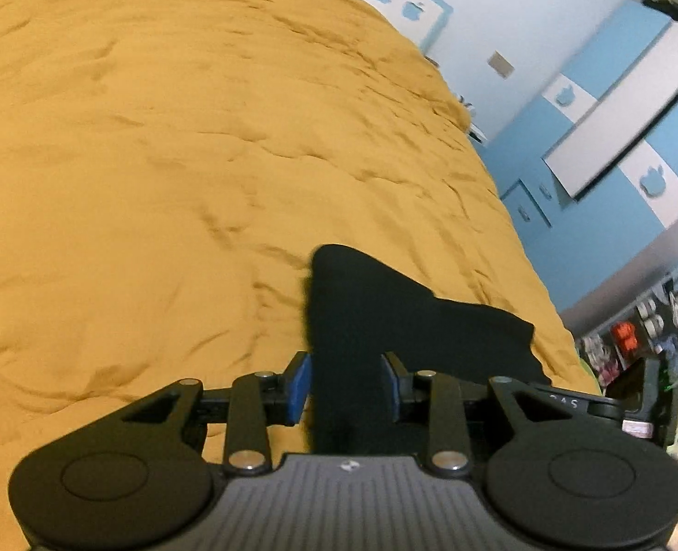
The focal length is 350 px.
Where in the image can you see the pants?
[375,311]

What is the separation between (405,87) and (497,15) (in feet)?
3.304

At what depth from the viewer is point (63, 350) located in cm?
15.7

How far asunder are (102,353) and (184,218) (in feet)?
0.458

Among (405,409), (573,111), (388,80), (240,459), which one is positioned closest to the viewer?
(240,459)

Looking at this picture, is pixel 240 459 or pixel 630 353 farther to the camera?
pixel 630 353

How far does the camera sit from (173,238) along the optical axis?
9.98 inches

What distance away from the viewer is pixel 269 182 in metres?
0.360

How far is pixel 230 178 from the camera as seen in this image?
33.3 centimetres

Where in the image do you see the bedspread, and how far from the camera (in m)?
[185,153], 0.320 m

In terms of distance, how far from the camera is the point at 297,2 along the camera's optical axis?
0.866 meters

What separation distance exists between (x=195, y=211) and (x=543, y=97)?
2.119 meters

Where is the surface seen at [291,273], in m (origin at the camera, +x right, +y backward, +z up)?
(-0.041, -0.296, 0.001)

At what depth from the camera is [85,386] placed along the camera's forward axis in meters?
0.154

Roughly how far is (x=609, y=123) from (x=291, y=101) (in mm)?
1586

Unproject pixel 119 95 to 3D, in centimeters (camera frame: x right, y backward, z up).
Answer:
(-27.1, -31.7, 22.2)

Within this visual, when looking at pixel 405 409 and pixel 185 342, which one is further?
pixel 185 342

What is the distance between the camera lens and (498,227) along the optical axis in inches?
26.62

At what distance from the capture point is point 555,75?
1.513m
